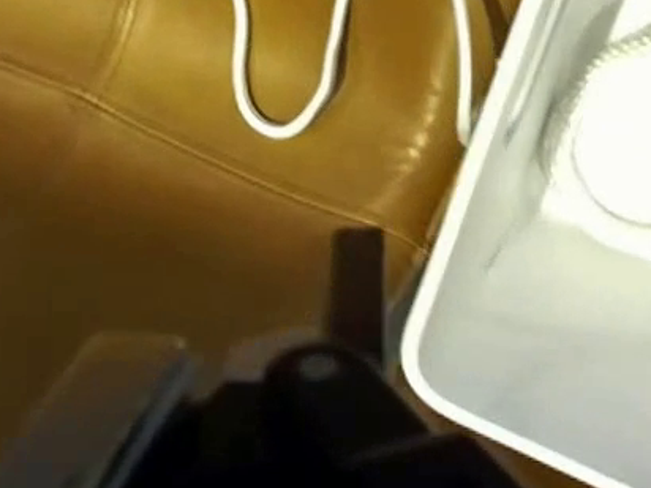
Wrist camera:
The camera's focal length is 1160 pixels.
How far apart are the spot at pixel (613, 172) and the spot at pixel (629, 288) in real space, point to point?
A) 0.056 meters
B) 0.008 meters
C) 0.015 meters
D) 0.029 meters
A
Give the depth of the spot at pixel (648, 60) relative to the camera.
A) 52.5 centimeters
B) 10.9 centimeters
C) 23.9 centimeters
A
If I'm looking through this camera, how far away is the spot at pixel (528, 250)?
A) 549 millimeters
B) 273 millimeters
A
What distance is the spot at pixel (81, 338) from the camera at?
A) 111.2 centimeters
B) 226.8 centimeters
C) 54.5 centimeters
C
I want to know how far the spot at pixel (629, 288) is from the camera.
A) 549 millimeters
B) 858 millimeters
A
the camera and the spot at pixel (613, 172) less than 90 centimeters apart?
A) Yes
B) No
A
